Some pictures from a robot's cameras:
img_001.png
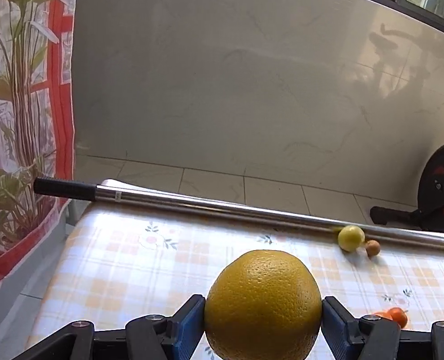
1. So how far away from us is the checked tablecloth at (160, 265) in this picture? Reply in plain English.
The estimated depth of the checked tablecloth at (160, 265) from the camera is 459 millimetres.
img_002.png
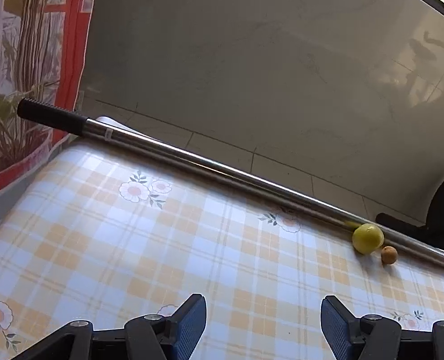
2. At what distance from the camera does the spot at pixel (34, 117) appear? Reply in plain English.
Looking through the camera, the spot at pixel (34, 117) is about 457 millimetres away.
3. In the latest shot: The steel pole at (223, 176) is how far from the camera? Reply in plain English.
The z-distance from the camera to the steel pole at (223, 176) is 473 millimetres.
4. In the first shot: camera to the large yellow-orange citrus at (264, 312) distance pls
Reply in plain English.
The large yellow-orange citrus at (264, 312) lies at roughly 120 millimetres from the camera.
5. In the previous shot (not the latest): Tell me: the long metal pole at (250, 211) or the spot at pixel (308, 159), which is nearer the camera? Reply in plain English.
Depth-wise, of the long metal pole at (250, 211) and the spot at pixel (308, 159), the nearer is the long metal pole at (250, 211).
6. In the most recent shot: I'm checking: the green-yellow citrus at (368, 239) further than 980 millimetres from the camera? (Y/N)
N
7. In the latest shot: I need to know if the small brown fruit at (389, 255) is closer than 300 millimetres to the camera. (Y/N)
N
